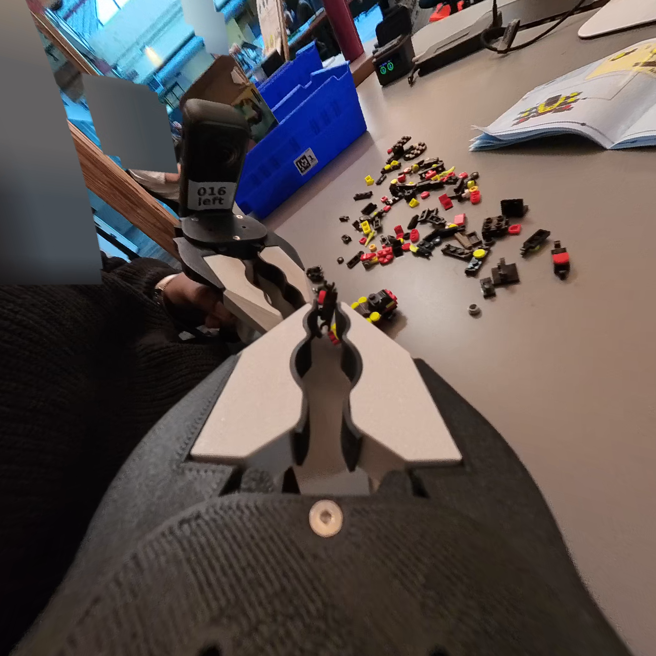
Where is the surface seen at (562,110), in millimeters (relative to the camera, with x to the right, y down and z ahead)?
(197, -183, 231)

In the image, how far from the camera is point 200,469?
0.201 feet

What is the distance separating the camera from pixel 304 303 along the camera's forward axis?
0.663ft

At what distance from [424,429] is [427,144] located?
1.360 feet

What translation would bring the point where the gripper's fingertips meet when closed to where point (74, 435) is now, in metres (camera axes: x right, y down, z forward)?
(-0.153, 0.079, 0.014)

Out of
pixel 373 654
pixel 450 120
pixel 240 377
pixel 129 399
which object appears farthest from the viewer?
pixel 450 120

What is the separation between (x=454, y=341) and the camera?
7.56 inches

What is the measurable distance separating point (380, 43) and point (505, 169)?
58.3cm

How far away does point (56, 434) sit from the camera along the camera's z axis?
158mm

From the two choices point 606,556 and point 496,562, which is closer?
point 496,562

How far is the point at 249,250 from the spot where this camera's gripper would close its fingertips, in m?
0.125

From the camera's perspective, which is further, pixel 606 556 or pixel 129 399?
pixel 129 399

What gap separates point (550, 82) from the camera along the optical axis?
0.906 feet

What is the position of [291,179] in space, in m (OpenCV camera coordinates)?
(-0.070, -0.283, 0.526)

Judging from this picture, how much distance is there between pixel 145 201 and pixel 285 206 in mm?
1675

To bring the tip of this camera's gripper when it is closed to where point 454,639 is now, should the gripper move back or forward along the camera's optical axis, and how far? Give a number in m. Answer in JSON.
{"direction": "back", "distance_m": 0.115}

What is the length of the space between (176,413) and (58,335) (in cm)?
16.9

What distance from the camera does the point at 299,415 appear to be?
0.074 meters

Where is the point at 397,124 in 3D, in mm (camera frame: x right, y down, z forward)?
(114, -336, 454)

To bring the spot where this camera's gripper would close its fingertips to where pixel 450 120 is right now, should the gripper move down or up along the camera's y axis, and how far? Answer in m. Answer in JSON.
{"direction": "up", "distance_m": 0.263}

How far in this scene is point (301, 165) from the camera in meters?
0.517

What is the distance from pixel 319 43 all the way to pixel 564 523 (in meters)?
4.855

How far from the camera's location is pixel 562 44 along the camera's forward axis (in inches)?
12.67

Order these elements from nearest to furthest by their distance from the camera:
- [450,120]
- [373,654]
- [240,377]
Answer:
[373,654], [240,377], [450,120]

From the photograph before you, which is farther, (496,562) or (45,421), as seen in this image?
(45,421)

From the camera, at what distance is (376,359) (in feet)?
0.307

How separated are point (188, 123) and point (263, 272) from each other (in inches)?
4.26
